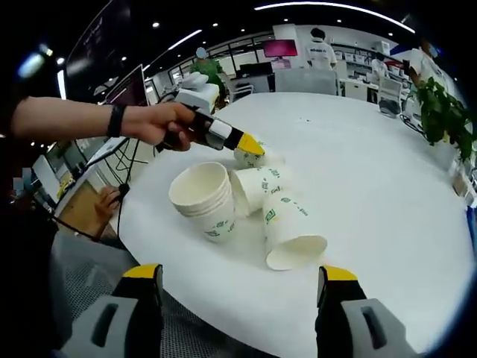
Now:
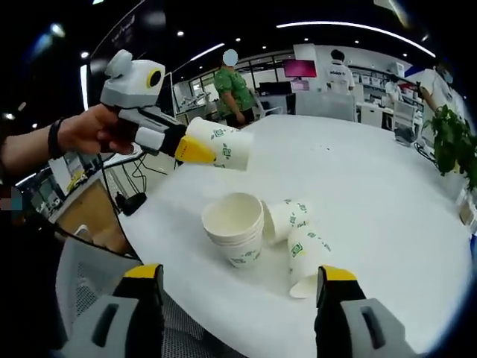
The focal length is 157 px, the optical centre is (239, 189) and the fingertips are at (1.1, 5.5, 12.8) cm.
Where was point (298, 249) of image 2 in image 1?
[271, 215]
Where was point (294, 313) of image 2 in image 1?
[274, 286]
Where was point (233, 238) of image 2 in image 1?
[198, 206]
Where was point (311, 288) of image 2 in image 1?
[288, 258]
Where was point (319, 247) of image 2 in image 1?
[294, 212]
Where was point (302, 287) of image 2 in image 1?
[279, 256]
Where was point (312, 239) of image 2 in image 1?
[287, 204]
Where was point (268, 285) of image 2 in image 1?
[245, 257]
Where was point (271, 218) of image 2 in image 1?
[240, 184]
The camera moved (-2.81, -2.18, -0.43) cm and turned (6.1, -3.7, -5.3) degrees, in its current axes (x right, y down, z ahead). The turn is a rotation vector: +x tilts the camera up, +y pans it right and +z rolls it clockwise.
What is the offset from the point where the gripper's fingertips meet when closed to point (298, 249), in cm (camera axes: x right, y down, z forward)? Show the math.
Same point in image 1: (271, 215)
Lens distortion: too large to triangulate
Depth by eye ≈ 17.5 cm
Right of the camera ≈ 7.3 cm
Down from the camera ≈ 7.5 cm
Offset = (right, down, depth) − fingertips = (7.3, 7.5, 17.5) − (1.1, 5.5, 12.8) = (6.2, 2.0, 4.7) cm
Between the fingers? no
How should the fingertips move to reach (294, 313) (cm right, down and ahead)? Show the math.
Same point in image 1: (274, 286)
Lens distortion: too large to triangulate
Depth by eye ≈ 14.7 cm
Right of the camera ≈ 7.2 cm
Down from the camera ≈ 16.2 cm
Offset = (right, down, depth) − fingertips = (7.2, 16.2, 14.7) − (1.1, 5.5, 12.8) = (6.1, 10.7, 1.9) cm
Between the fingers? no
